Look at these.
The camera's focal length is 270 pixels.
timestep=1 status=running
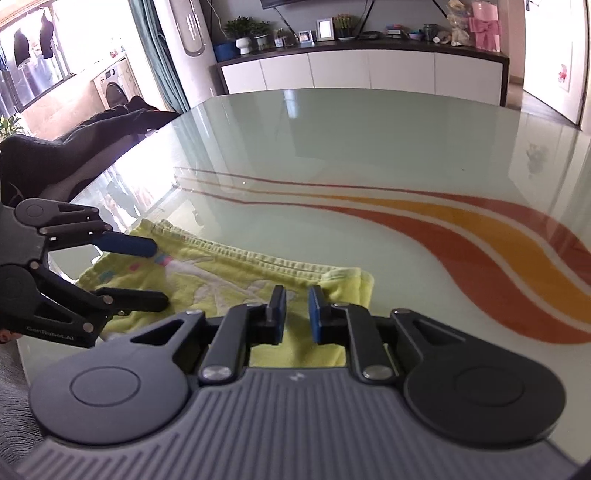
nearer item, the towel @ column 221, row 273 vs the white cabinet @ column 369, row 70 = The towel.
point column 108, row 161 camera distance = 72 cm.
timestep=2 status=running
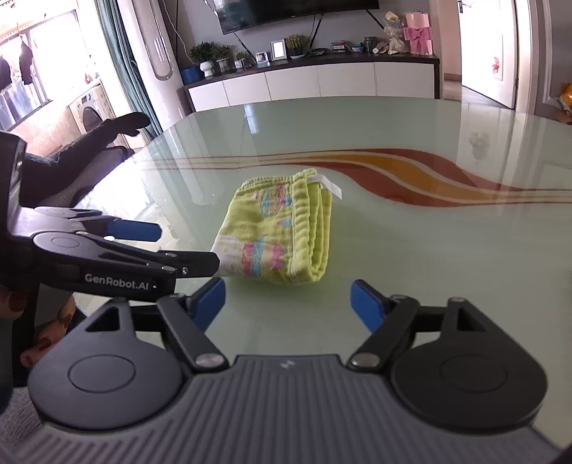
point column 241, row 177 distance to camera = 39 cm.
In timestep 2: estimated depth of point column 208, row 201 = 36 cm.
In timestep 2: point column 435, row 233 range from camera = 23 cm.
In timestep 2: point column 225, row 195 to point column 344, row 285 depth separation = 14 cm.
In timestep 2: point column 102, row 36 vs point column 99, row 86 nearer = Point column 102, row 36.
